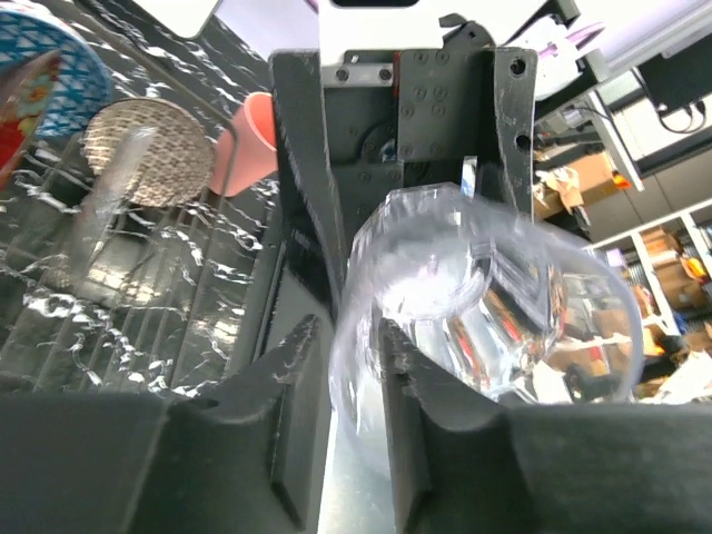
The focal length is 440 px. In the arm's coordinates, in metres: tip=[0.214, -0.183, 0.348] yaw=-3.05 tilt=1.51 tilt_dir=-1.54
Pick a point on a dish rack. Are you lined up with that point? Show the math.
Dish rack: at (131, 338)
Going straight down, the gripper lands at: (59, 464)
Error right in the picture ~ 0.021 m
Error up in the picture ~ 0.119 m
Picture right, in the arm's axes = (cos(yaw), sin(yaw)) = (cos(-3.05), sin(-3.05)) = (-0.996, -0.091)
Picture up, in the arm's axes = (-sin(yaw), cos(yaw)) = (0.091, -0.996)
Move = error right * picture right + error up * picture up = 0.021 * (-0.996, -0.091) + 0.119 * (0.091, -0.996) = (-0.010, -0.120) m
New position = tip + move = (0.214, -0.183) + (-0.010, -0.120) = (0.204, -0.303) m
Distance to move = sqrt((-0.010)**2 + (-0.120)**2) = 0.120 m
Lined up (within 0.02 m)? 0.120 >= 0.02, so no
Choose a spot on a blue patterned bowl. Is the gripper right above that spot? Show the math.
Blue patterned bowl: at (30, 32)
Going straight down, the gripper lands at: (59, 464)
Error right in the picture ~ -0.157 m
Error up in the picture ~ 0.274 m
Picture right, in the arm's axes = (cos(yaw), sin(yaw)) = (cos(-3.05), sin(-3.05)) = (-0.996, -0.091)
Picture up, in the arm's axes = (-sin(yaw), cos(yaw)) = (0.091, -0.996)
Move = error right * picture right + error up * picture up = -0.157 * (-0.996, -0.091) + 0.274 * (0.091, -0.996) = (0.181, -0.259) m
New position = tip + move = (0.214, -0.183) + (0.181, -0.259) = (0.395, -0.442) m
Distance to move = sqrt(0.181**2 + (-0.259)**2) = 0.316 m
Lined up (within 0.02 m)? 0.316 >= 0.02, so no
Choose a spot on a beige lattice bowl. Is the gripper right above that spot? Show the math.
Beige lattice bowl: at (174, 171)
Going straight down, the gripper lands at: (59, 464)
Error right in the picture ~ -0.011 m (as if seen from straight overhead; perspective puts the point's pixel right of the landing spot)
Error up in the picture ~ 0.276 m
Picture right, in the arm's axes = (cos(yaw), sin(yaw)) = (cos(-3.05), sin(-3.05)) = (-0.996, -0.091)
Picture up, in the arm's axes = (-sin(yaw), cos(yaw)) = (0.091, -0.996)
Move = error right * picture right + error up * picture up = -0.011 * (-0.996, -0.091) + 0.276 * (0.091, -0.996) = (0.036, -0.274) m
New position = tip + move = (0.214, -0.183) + (0.036, -0.274) = (0.250, -0.457) m
Distance to move = sqrt(0.036**2 + (-0.274)**2) = 0.276 m
Lined up (within 0.02 m)? 0.276 >= 0.02, so no
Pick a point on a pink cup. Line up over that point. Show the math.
Pink cup: at (253, 121)
Going straight down, the gripper lands at: (59, 464)
Error right in the picture ~ 0.045 m
Error up in the picture ~ 0.381 m
Picture right, in the arm's axes = (cos(yaw), sin(yaw)) = (cos(-3.05), sin(-3.05)) = (-0.996, -0.091)
Picture up, in the arm's axes = (-sin(yaw), cos(yaw)) = (0.091, -0.996)
Move = error right * picture right + error up * picture up = 0.045 * (-0.996, -0.091) + 0.381 * (0.091, -0.996) = (-0.010, -0.384) m
New position = tip + move = (0.214, -0.183) + (-0.010, -0.384) = (0.204, -0.567) m
Distance to move = sqrt((-0.010)**2 + (-0.384)**2) = 0.384 m
Lined up before the move (within 0.02 m)? 0.384 >= 0.02, so no
